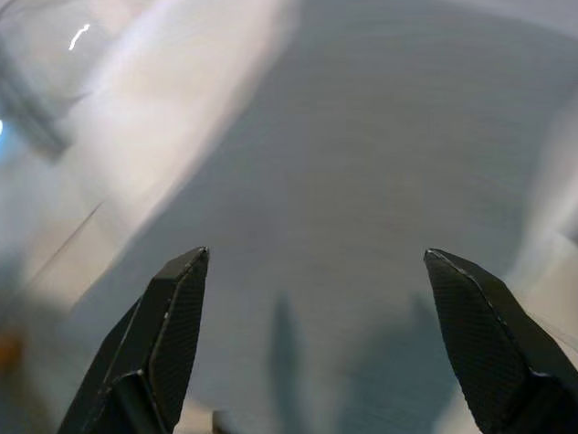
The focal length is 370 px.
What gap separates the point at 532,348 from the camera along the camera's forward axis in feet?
0.231

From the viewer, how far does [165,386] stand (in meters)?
0.075

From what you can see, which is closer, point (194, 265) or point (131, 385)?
point (131, 385)

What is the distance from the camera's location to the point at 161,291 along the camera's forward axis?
0.082m

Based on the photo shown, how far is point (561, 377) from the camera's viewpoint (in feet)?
0.214

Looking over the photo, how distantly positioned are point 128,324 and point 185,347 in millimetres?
17

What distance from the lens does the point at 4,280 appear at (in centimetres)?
79.2

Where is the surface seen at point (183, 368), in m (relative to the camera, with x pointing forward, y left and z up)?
(0.086, 0.024, -0.035)

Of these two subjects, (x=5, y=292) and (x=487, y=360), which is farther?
(x=5, y=292)

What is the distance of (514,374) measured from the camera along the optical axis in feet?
0.232

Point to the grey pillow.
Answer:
[361, 206]

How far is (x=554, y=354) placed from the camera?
0.070 m

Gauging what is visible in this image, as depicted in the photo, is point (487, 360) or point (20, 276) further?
point (20, 276)

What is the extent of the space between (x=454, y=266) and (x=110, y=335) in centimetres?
8.3

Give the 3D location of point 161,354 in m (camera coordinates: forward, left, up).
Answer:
(0.074, 0.026, -0.028)

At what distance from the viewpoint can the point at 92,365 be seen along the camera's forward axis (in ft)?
0.228

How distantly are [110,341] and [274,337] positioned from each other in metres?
0.151
